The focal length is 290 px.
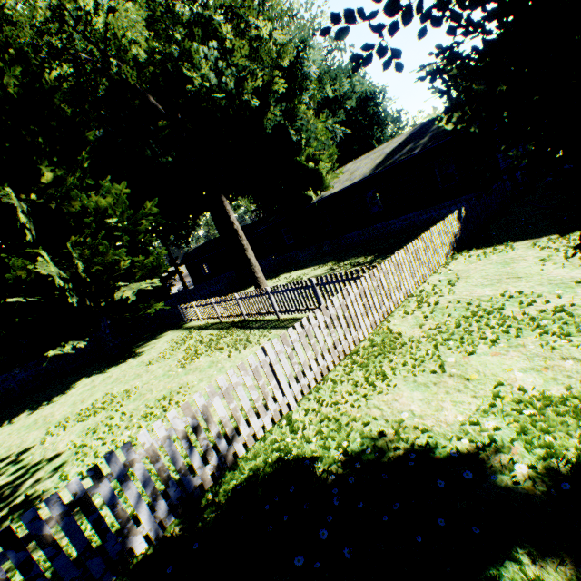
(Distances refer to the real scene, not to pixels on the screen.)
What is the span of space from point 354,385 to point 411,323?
2393mm

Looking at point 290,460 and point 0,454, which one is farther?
point 0,454

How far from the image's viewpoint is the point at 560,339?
4.18m

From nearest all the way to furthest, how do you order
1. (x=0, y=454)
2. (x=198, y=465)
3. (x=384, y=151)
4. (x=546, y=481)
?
1. (x=546, y=481)
2. (x=198, y=465)
3. (x=0, y=454)
4. (x=384, y=151)

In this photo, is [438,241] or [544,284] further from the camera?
[438,241]

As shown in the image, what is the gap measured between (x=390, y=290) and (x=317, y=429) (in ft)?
14.4

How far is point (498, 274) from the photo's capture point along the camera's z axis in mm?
7305

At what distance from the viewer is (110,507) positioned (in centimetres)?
331

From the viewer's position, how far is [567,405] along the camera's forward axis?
3.14m

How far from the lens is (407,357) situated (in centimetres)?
536

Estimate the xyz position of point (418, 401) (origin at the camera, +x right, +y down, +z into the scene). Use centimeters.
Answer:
(184, 159, 416)

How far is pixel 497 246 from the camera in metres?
9.39

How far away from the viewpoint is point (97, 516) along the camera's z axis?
323 cm

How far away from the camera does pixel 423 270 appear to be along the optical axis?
881 cm

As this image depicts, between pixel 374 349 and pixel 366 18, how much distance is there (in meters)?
5.16

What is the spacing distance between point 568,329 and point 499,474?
2924mm

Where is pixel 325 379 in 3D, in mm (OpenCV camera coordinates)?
(680, 1722, 5652)

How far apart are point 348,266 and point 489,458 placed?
1372 centimetres

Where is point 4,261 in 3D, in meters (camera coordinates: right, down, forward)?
(-13.00, -1.30, 13.23)

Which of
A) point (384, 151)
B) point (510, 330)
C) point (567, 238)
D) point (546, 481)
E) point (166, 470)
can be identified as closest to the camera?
point (546, 481)

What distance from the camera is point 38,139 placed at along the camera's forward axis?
13898 millimetres

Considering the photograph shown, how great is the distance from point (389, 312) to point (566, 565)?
554 centimetres
